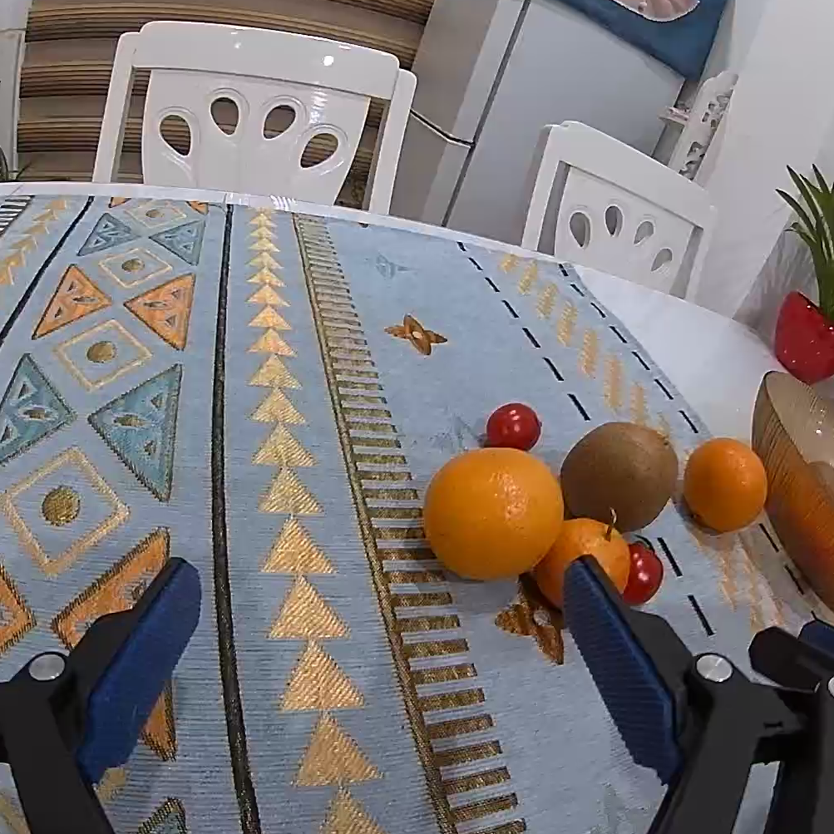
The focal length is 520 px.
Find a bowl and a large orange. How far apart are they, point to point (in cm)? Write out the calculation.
Bowl: pixel (804, 515), depth ≈ 22.8 cm
Large orange: pixel (491, 504), depth ≈ 17.8 cm
Difference across the image ≈ 22.0 cm
Depth difference = 22.8 − 17.8 = 5.0 cm
Distance = √(difference across the image² + depth difference²) = √(22.0² + 5.0²) = 22.6 cm
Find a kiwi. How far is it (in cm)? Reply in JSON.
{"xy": [619, 470], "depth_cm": 21.7}
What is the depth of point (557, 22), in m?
0.788
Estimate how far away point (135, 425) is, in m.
0.213
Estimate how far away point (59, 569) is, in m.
0.154
